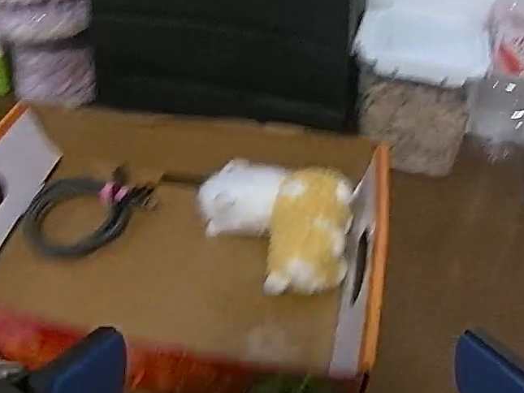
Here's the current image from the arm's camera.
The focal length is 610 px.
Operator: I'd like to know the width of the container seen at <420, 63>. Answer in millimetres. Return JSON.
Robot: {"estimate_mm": 95}
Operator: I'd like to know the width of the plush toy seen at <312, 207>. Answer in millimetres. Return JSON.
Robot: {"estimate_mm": 55}
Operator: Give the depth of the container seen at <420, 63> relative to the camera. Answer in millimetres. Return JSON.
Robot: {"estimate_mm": 485}
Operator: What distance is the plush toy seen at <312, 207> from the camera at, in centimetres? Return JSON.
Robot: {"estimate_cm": 43.7}
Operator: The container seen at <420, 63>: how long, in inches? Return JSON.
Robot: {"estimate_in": 6.0}
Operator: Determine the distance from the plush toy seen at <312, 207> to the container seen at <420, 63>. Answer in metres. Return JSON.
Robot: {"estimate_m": 0.156}
